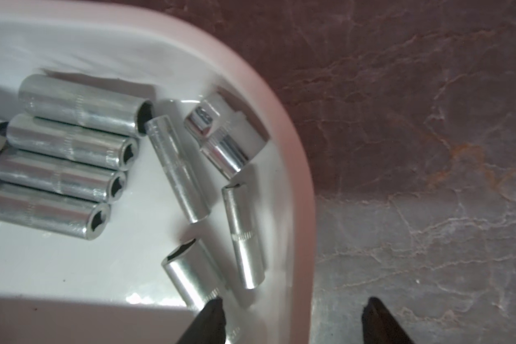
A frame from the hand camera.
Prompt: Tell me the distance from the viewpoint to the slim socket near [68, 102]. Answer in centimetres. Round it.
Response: ~12 cm.

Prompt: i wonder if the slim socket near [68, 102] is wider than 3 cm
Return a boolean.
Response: False

